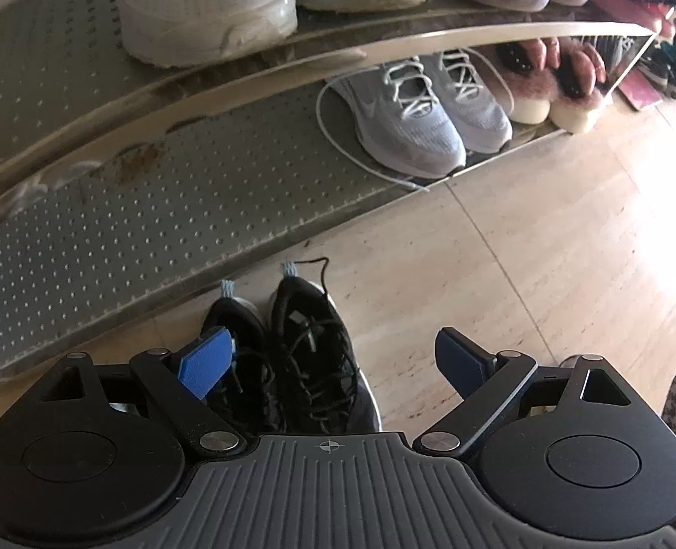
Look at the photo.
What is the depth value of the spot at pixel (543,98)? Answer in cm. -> 46.2 cm
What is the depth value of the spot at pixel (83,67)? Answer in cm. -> 15.9 cm
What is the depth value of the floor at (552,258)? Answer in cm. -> 50.2 cm
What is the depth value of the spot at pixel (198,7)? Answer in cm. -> 11.9 cm
